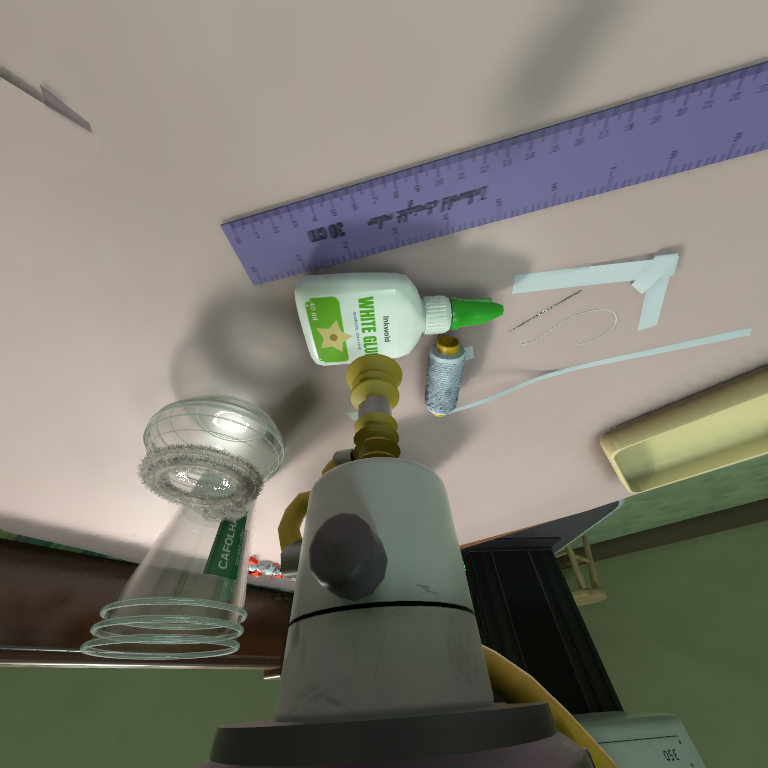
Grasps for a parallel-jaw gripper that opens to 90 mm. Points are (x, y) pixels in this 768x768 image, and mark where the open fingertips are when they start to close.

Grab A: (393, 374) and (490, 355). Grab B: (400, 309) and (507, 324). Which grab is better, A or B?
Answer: A

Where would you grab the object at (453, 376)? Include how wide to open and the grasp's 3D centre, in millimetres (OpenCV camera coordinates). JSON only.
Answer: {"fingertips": [[410, 371], [473, 367]], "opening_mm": 44, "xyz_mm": [40, -10, 196]}

